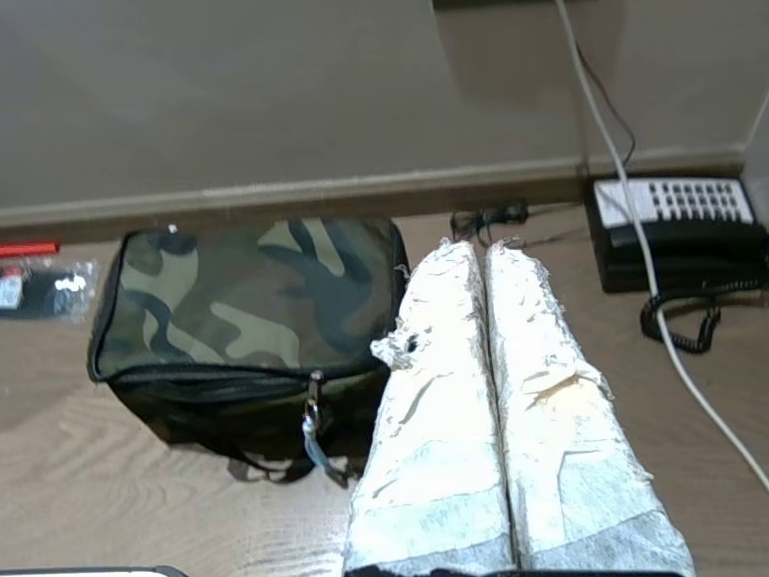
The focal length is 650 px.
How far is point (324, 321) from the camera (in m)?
0.640
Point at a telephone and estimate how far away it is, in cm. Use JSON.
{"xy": [713, 247], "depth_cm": 77.7}
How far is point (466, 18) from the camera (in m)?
0.675
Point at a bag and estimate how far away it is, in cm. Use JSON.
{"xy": [246, 309], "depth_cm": 65.1}
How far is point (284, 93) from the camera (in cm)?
74.8
